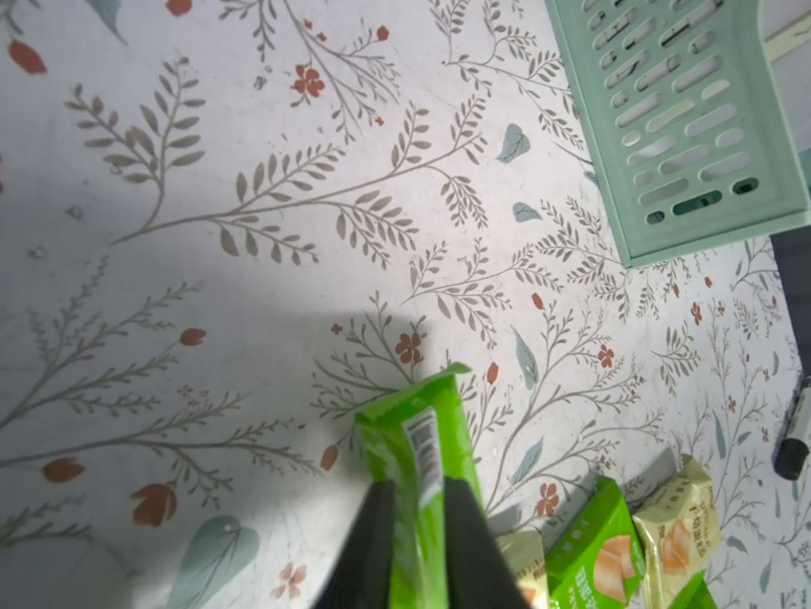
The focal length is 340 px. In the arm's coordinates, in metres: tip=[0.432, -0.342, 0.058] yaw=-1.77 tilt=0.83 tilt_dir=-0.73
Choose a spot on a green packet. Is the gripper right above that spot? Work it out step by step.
Green packet: at (595, 561)
Spot straight below the gripper: (413, 497)
Error right in the picture ≈ 0.116 m
Error up in the picture ≈ -0.049 m
Picture right, in the arm's axes = (cos(yaw), sin(yaw)) = (cos(-1.77), sin(-1.77)) = (-0.198, -0.980)
Picture up, in the arm's axes = (-sin(yaw), cos(yaw)) = (0.980, -0.198)
Move = error right × picture right + error up × picture up = 0.116 × (-0.198, -0.980) + (-0.049) × (0.980, -0.198) = (-0.071, -0.104) m
Goal = tip + move = (0.432, -0.342) + (-0.071, -0.104) = (0.361, -0.446) m
Distance to move = √((-0.071)² + (-0.104)²) = 0.126 m
Lined up (within 0.02 m)? 0.126 ≥ 0.02, so no
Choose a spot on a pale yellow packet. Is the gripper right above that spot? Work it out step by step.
Pale yellow packet: at (676, 521)
Spot straight below the gripper: (413, 497)
Error right in the picture ≈ 0.185 m
Error up in the picture ≈ -0.043 m
Picture right, in the arm's axes = (cos(yaw), sin(yaw)) = (cos(-1.77), sin(-1.77)) = (-0.198, -0.980)
Picture up, in the arm's axes = (-sin(yaw), cos(yaw)) = (0.980, -0.198)
Move = error right × picture right + error up × picture up = 0.185 × (-0.198, -0.980) + (-0.043) × (0.980, -0.198) = (-0.079, -0.173) m
Goal = tip + move = (0.432, -0.342) + (-0.079, -0.173) = (0.353, -0.515) m
Distance to move = √((-0.079)² + (-0.173)²) = 0.190 m
Lined up (within 0.02 m)? 0.190 ≥ 0.02, so no
